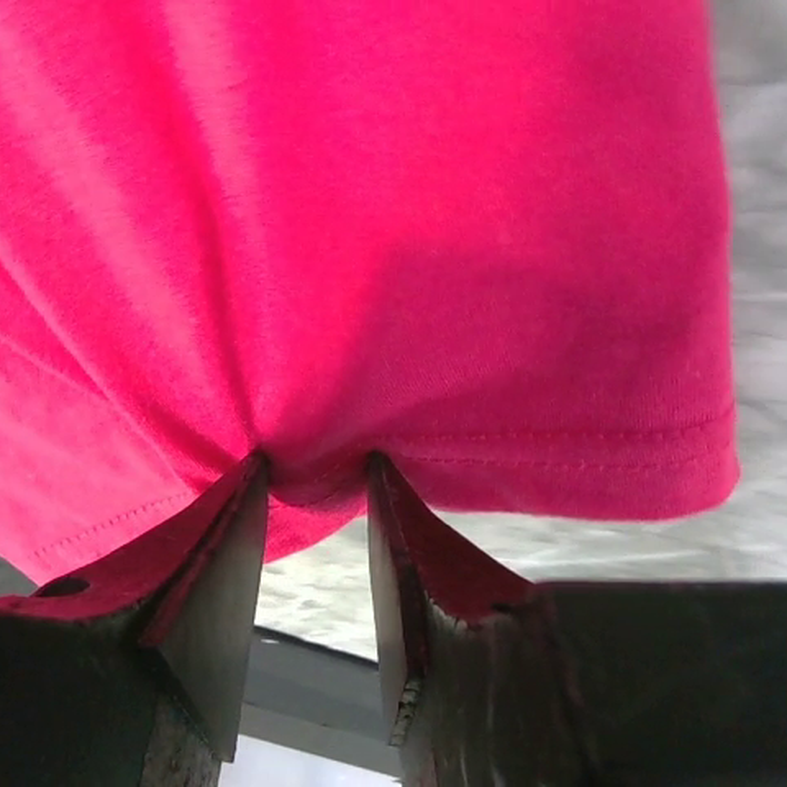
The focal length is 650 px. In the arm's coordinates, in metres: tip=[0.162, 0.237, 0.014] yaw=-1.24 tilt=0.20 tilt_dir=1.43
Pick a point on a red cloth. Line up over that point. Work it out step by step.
Red cloth: pixel (127, 241)
Going straight down, the gripper lands at: (316, 470)
Gap right in the image ≈ -0.034 m
Gap up in the image ≈ 0.056 m
Image right, in the arm's axes = (cos(yaw), sin(yaw)) = (cos(-1.24), sin(-1.24)) = (0.325, -0.946)
Image up, in the arm's axes = (-sin(yaw), cos(yaw)) = (0.946, 0.325)
Move = gap right · image right + gap up · image up = -0.034 · (0.325, -0.946) + 0.056 · (0.946, 0.325) = (0.042, 0.050) m
Target = tip + move = (0.162, 0.237) + (0.042, 0.050) = (0.204, 0.287) m
Length of the move = √(0.042² + 0.050²) = 0.065 m
Lined up to begin with (within 0.02 m)? 0.065 ≥ 0.02, so no
